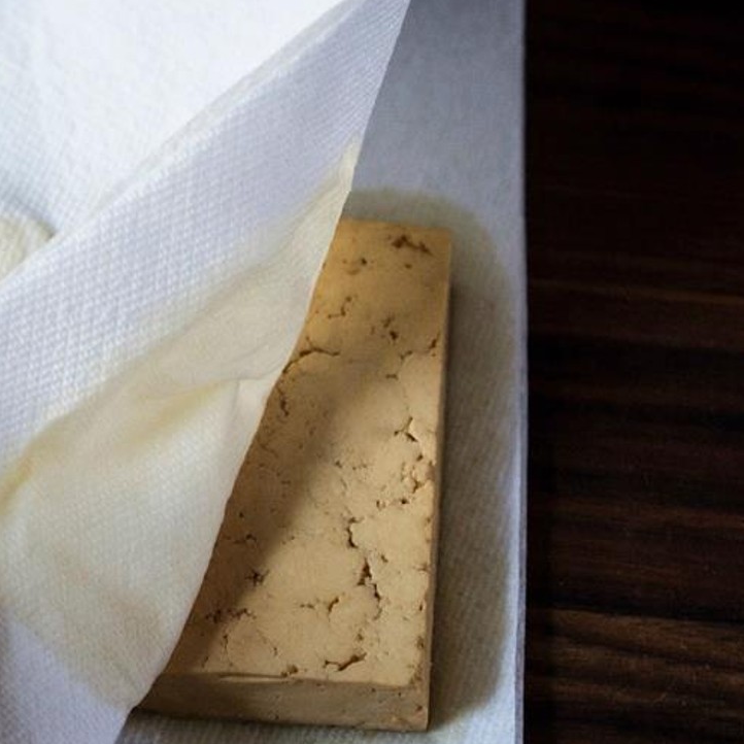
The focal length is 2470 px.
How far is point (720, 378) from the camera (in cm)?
68.5
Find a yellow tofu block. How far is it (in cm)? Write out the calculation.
Position in the image: (333, 507)
Opposite edges: (280, 721), (406, 229)
Apparent size = sqrt((406 - 280)^2 + (721 - 229)^2) = 508 px
Real size ≈ 12.9 cm
Distance from the camera = focal length * real size / apparent size = 2470 * 12.9 / 508 = 62.7 cm
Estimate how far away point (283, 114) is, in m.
0.589
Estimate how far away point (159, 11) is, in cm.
71.8
